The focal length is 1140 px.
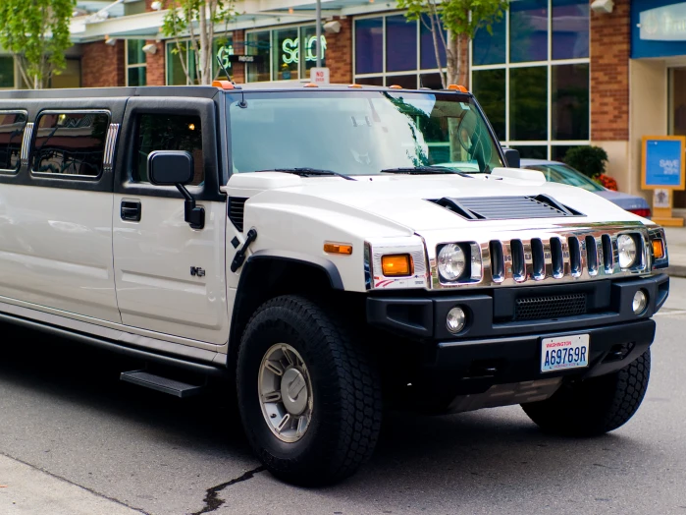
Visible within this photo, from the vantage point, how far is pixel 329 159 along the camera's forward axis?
6.16 metres

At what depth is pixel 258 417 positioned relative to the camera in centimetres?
555

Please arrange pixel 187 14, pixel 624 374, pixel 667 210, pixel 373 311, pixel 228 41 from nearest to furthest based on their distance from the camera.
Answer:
pixel 373 311
pixel 624 374
pixel 667 210
pixel 187 14
pixel 228 41

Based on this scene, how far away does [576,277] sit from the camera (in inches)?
207

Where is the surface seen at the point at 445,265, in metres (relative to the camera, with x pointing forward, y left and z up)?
(4.97, -0.44, -0.04)

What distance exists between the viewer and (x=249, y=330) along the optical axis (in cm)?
550

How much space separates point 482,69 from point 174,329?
1923 cm

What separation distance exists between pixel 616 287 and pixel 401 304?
1.16m

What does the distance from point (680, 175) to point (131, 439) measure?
53.3 feet

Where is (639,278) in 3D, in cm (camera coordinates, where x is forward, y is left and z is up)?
(562, -145, -10)

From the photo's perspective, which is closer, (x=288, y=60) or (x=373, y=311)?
(x=373, y=311)

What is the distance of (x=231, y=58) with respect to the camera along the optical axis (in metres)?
11.6

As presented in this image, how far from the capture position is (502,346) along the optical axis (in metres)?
5.01

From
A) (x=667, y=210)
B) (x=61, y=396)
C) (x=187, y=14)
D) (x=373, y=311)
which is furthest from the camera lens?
(x=187, y=14)

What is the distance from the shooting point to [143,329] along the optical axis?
6415mm

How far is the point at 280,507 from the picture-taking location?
5.07 meters

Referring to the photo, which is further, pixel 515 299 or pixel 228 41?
pixel 228 41

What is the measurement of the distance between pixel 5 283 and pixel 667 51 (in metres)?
15.9

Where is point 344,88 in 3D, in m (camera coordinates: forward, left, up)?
(6.51, -0.01, 0.96)

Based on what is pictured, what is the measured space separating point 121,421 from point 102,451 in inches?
28.1

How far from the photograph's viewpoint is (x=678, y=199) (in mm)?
21840

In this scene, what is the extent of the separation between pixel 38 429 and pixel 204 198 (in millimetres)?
1743
